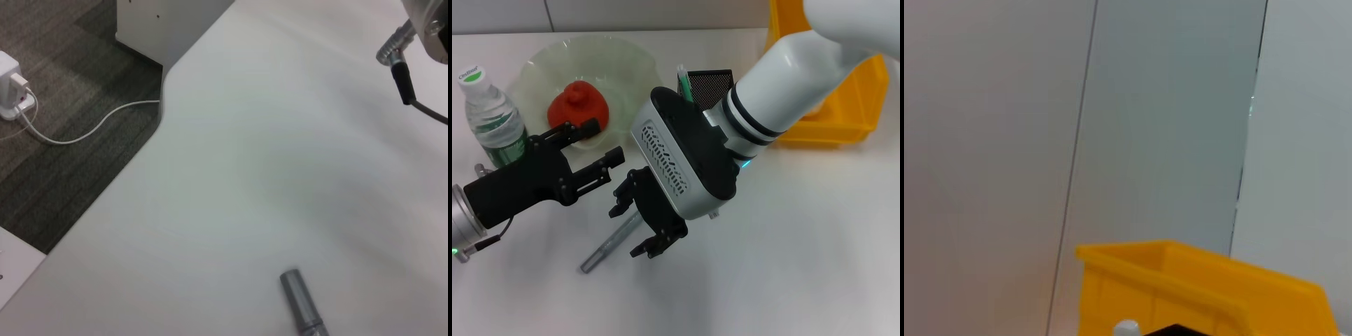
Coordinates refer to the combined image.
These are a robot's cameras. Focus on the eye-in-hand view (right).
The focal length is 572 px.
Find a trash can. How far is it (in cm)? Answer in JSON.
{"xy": [1197, 297], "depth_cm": 44.8}
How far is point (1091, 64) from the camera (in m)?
0.604
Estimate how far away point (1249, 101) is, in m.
0.939
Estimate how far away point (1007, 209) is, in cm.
53.3
